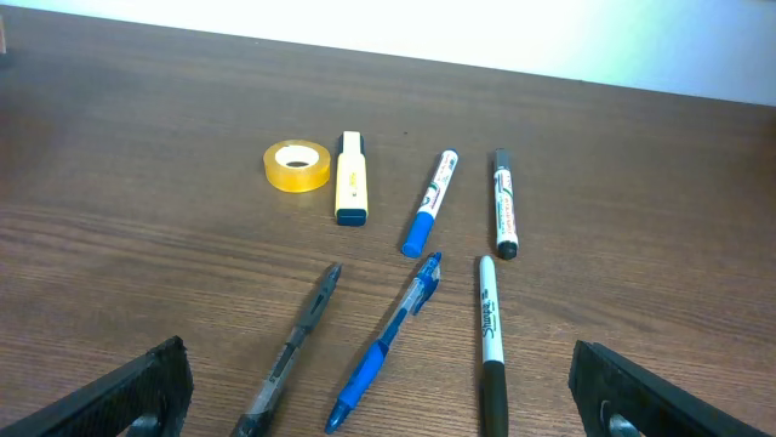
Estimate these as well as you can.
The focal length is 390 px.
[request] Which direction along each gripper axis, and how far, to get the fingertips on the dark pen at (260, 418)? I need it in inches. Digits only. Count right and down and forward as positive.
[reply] [-2.5, 4.2, 2.7]
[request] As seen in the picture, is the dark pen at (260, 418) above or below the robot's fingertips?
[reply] below
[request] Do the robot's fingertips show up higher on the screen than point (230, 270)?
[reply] no
